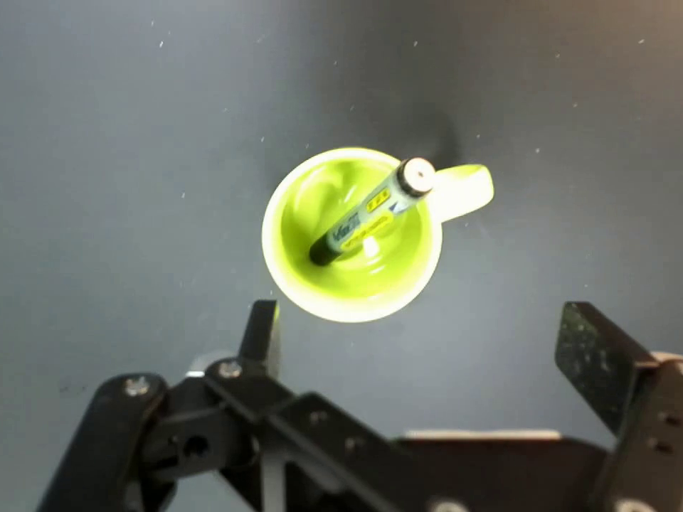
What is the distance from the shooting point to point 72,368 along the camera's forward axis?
37.0 cm

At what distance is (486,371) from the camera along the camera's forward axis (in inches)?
14.51

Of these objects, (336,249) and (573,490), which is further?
(336,249)

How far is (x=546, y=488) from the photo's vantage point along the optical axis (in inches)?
3.33

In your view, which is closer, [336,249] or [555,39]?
[336,249]

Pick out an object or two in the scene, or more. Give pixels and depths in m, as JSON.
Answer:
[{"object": "marker", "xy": [365, 220], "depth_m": 0.258}]

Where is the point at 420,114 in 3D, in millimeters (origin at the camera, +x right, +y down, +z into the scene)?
(49, -89, 330)

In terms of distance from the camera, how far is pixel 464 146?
0.33 m

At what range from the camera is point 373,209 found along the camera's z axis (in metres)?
0.25

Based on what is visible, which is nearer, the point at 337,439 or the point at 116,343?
the point at 337,439

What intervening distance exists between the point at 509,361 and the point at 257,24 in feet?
0.91

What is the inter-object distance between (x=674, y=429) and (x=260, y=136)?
0.29 m

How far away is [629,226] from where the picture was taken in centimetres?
34.5

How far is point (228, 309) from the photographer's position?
0.36m

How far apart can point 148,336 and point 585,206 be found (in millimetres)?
307

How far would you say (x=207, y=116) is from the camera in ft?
1.08

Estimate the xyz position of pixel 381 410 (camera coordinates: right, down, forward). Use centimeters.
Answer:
(2.9, 11.2, 37.6)

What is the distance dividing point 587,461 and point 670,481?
0.053ft
